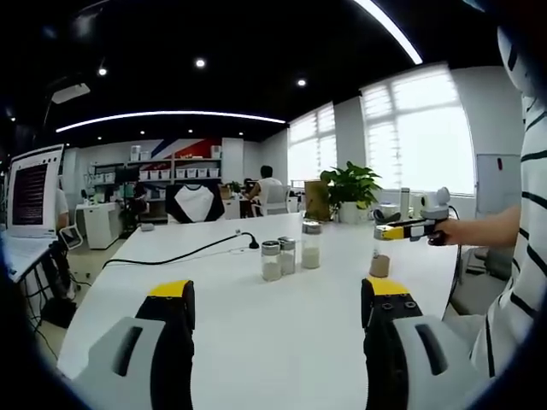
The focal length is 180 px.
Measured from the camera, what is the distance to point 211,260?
1.620ft

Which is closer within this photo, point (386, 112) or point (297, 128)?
point (386, 112)

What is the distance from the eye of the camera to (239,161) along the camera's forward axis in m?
5.265

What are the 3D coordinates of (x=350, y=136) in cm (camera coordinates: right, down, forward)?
(120.3, -111.9, 271.5)

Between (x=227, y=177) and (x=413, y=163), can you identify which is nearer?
(x=413, y=163)

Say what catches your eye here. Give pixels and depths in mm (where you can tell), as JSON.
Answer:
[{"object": "striped sleeve", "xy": [521, 256]}, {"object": "black cable", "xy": [179, 257]}, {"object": "table", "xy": [256, 342], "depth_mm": 197}]

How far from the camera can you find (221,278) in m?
0.395

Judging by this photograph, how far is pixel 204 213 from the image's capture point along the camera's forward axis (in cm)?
124.4

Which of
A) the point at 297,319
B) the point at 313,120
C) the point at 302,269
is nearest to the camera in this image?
the point at 297,319

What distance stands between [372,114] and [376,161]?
772 millimetres

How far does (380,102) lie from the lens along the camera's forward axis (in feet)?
6.959

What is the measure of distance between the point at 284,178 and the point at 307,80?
2621 mm

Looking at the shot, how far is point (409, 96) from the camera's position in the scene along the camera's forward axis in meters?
1.663

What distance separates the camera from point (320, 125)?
3462 millimetres

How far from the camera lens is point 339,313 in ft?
0.847

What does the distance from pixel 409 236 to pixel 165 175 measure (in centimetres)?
524.3

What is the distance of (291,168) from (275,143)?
114.1cm

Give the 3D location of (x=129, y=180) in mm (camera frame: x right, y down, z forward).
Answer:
(-3017, -438, 2646)
